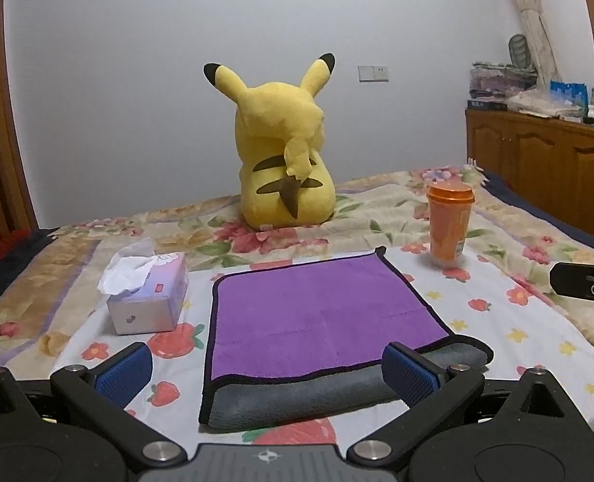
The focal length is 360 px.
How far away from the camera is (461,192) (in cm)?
52.0

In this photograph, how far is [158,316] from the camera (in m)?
0.442

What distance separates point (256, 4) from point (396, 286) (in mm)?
1643

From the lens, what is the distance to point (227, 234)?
86.5 centimetres

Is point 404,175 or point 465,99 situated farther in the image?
point 465,99

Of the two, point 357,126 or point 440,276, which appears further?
point 357,126

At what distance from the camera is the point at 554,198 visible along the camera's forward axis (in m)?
1.304

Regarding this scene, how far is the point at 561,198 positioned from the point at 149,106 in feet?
6.529

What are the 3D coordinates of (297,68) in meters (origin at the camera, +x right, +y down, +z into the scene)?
(0.015, -0.879, 1.668)

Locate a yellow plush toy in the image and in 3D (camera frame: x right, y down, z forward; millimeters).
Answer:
[283,157], at (-30, -195, 813)

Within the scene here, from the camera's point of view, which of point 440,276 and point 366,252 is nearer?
point 440,276

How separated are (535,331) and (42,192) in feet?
7.089

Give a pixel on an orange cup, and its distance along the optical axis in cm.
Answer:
[449, 226], 54.0 cm

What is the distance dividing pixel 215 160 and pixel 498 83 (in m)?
1.575

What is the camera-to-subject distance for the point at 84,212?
1.709 metres

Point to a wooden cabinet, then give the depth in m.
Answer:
(564, 171), 1.201 m

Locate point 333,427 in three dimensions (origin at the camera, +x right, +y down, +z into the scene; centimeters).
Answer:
(3.5, 16.8, 29.2)

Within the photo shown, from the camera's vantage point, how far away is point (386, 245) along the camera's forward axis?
723 mm

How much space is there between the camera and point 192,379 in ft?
1.184

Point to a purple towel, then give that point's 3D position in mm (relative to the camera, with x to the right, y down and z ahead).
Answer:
[314,315], at (24, 98, 465)

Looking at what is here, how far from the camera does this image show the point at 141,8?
1.397 m

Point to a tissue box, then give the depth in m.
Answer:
(149, 296), 0.435 m
